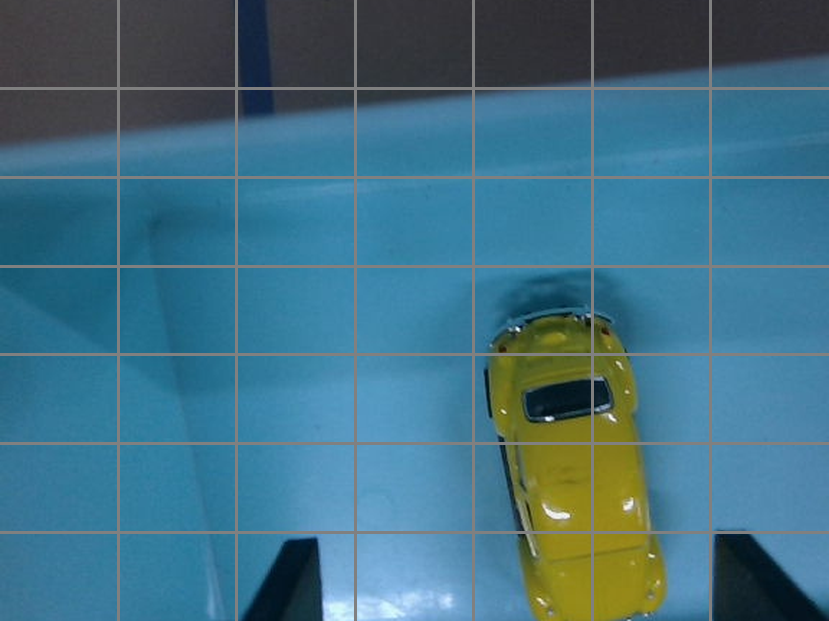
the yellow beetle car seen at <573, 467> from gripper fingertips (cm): 4.6
